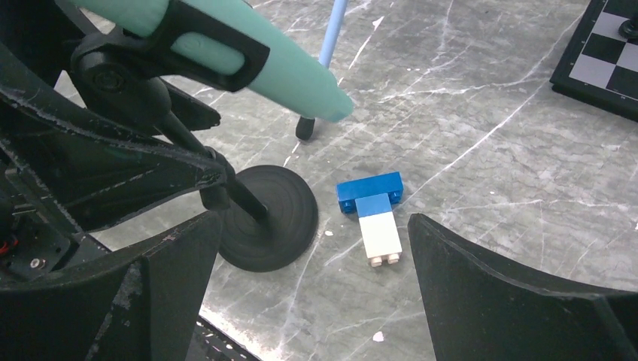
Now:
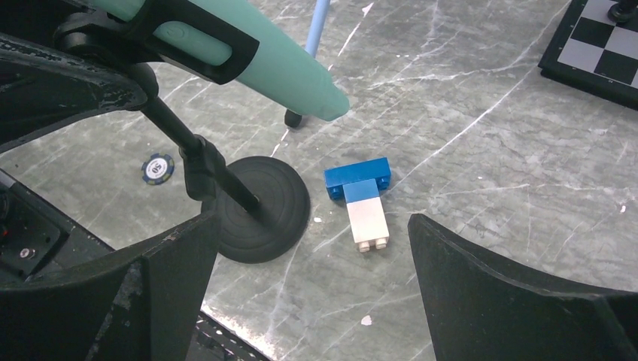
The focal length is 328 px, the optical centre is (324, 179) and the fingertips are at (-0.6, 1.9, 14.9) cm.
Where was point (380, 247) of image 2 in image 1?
[392, 262]
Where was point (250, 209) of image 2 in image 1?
[258, 218]
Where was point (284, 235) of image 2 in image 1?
[292, 244]
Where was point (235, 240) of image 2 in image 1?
[243, 248]
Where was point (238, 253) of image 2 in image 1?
[246, 261]
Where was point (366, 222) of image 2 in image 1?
[379, 237]
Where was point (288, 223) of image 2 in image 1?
[296, 233]
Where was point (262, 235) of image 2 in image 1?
[271, 244]
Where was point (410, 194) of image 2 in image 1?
[422, 208]
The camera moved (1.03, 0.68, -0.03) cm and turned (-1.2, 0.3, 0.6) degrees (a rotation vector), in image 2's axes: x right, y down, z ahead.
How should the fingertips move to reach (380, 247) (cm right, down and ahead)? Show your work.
In image 1: (392, 262)
Lens distortion: small
With the camera's turn undone = (392, 262) rotated by (1.2, -0.3, -0.6) degrees = (391, 254)
Shift in x = 391 - 380 = 11 px
Pixels from centre = 391 - 324 = 67 px
Depth = (focal length * move right - pixels from centre * move ahead) / shift = (328 * 1.03 - 67 * (-0.03)) / 11 = (337.84 - (-2.01)) / 11 = 339.85 / 11 = 30.9 cm
Right of the camera = (x - centre x) * depth / focal length = (380 - 324) * 30.9 / 328 = 5.3 cm
Down from the camera = (y - centre y) * depth / focal length = (247 - 179) * 30.9 / 328 = 6.4 cm
From the fingertips = (right, down, depth) - fingertips = (5.3, 6.4, 30.9) - (-0.6, 1.9, 14.9) = (5.9, 4.5, 16.0) cm
Between the fingers? no
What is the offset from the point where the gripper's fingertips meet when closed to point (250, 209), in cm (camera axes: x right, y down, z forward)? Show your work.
In image 1: (258, 218)
Lens distortion: small
With the camera's turn undone = (258, 218) rotated by (1.2, -0.3, -0.6) degrees = (257, 212)
Shift in x = 257 - 250 = 7 px, too small to triangulate
Estimated depth ~ 32.9 cm
Right of the camera = (x - centre x) * depth / focal length = (250 - 324) * 32.9 / 328 = -7.4 cm
Down from the camera = (y - centre y) * depth / focal length = (209 - 179) * 32.9 / 328 = 3.0 cm
From the fingertips = (right, down, depth) - fingertips = (-7.4, 3.0, 32.9) - (-0.6, 1.9, 14.9) = (-6.8, 1.1, 18.0) cm
Between the fingers? no
